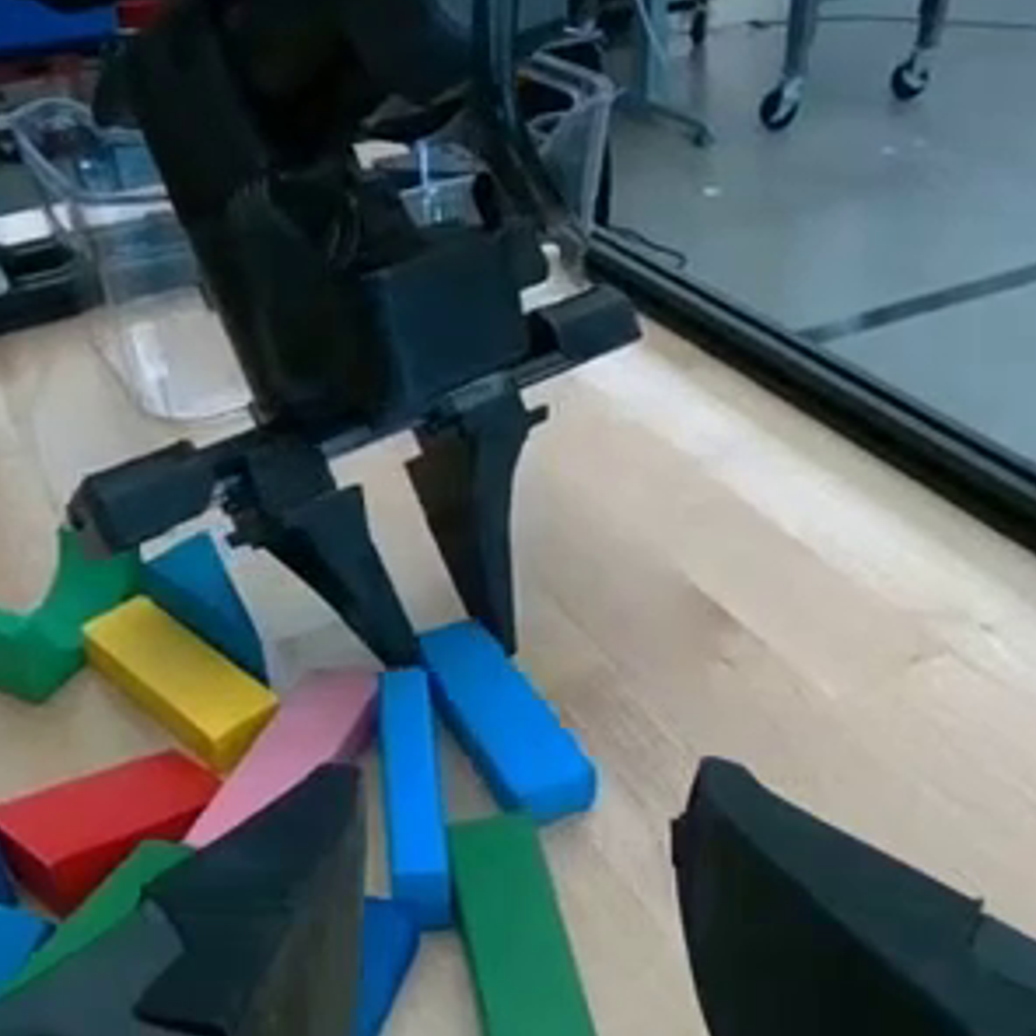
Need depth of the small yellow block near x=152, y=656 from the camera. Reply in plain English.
The z-distance from the camera to the small yellow block near x=152, y=656 is 35.4 cm.
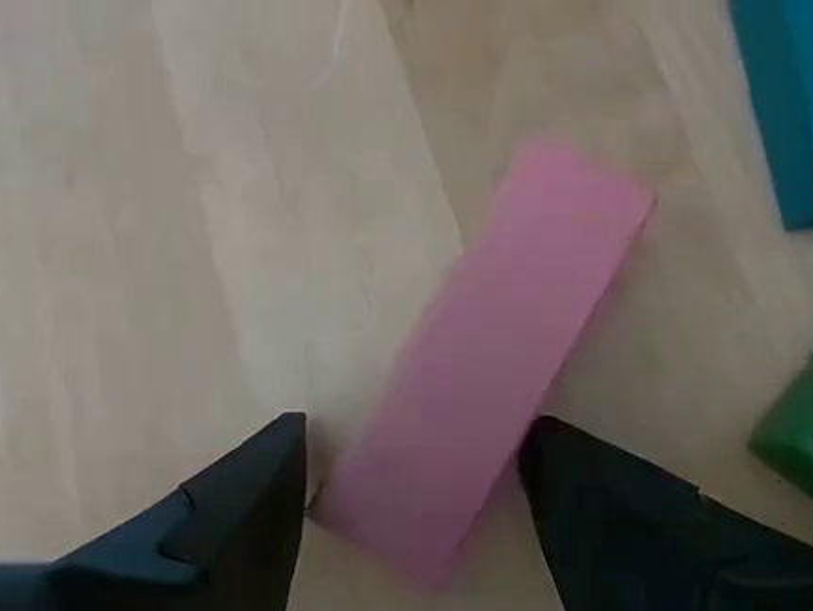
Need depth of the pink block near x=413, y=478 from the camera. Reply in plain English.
The z-distance from the camera to the pink block near x=413, y=478 is 9.4 cm.
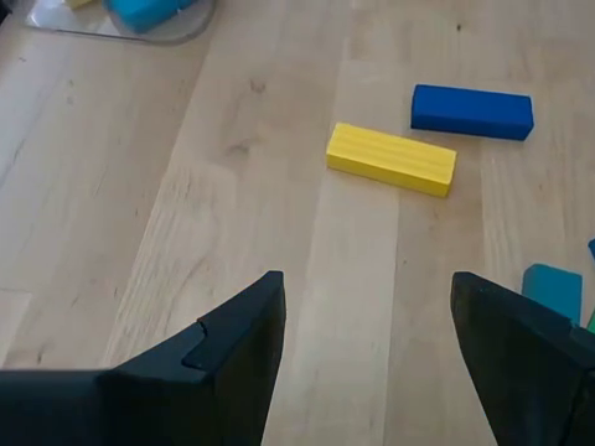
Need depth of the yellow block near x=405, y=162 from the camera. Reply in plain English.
The z-distance from the camera to the yellow block near x=405, y=162 is 22.7 cm.
